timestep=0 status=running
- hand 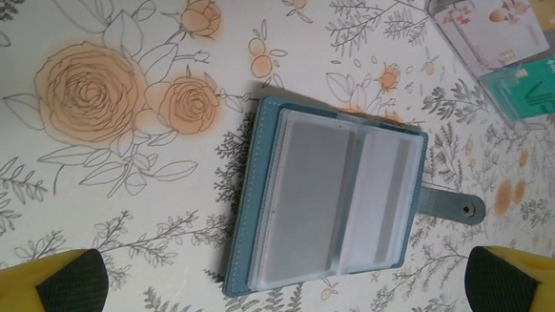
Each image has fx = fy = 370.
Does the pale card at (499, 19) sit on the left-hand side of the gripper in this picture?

no

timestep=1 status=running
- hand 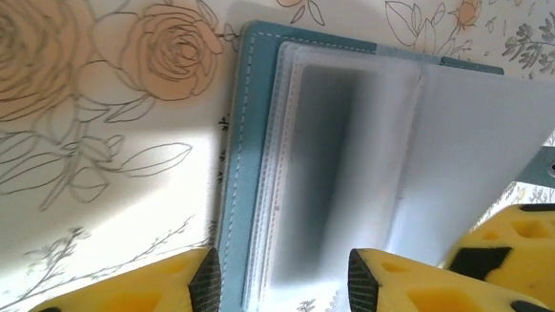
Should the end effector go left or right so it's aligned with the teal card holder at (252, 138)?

Left.

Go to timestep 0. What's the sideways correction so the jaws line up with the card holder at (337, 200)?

For the card holder at (337, 200): 33 mm right.

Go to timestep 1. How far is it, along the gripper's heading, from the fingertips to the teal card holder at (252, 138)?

Roughly 36 mm ahead of the tips.

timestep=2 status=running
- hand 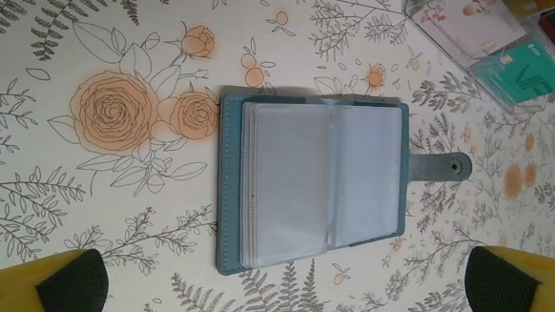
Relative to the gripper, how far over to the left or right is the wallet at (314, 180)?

20 mm right to line up with the wallet at (314, 180).

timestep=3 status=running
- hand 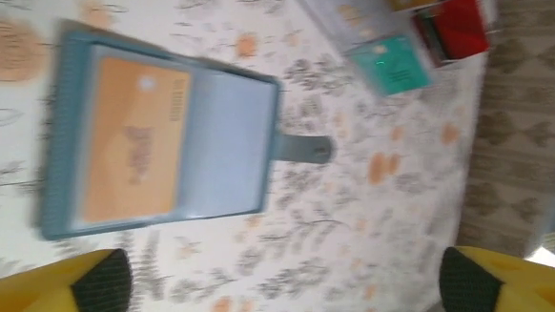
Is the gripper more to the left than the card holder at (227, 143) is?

no

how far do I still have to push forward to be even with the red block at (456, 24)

About 279 mm along the axis.

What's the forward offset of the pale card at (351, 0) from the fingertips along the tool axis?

243 mm along the approach axis.

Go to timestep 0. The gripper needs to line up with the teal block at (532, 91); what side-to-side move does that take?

I'd say 222 mm right.

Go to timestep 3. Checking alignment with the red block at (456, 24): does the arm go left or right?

From what I can see, right.

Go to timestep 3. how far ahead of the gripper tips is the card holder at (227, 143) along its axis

152 mm ahead.

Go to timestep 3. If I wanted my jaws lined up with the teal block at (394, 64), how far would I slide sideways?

It's 110 mm right.

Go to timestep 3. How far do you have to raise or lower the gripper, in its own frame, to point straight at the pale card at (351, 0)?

Approximately 35 mm up.

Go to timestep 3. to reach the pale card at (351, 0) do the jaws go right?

yes

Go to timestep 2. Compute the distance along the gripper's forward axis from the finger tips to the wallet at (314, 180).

125 mm ahead.

